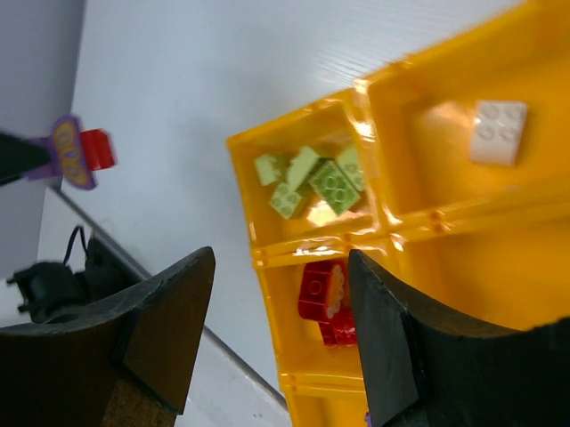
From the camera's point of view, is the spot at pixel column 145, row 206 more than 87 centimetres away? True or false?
false

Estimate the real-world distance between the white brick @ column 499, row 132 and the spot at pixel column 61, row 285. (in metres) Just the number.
0.577

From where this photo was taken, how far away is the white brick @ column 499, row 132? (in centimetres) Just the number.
26.3

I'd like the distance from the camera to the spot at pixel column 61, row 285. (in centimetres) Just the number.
50.7

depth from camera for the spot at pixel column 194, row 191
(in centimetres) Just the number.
49.2

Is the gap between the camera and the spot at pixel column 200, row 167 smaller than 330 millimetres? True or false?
false

